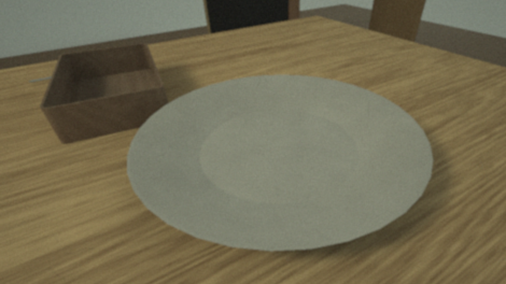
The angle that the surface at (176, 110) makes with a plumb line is 66 degrees.
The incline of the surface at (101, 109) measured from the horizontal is 90 degrees.
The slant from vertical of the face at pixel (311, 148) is 90 degrees.
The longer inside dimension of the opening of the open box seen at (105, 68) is 17.6 cm.
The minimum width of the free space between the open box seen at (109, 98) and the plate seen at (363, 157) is 0.8 cm.
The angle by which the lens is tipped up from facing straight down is 56 degrees.
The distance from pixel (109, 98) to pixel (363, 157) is 25.4 cm.
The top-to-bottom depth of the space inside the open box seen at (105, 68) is 3.8 cm.
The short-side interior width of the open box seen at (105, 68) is 10.9 cm.
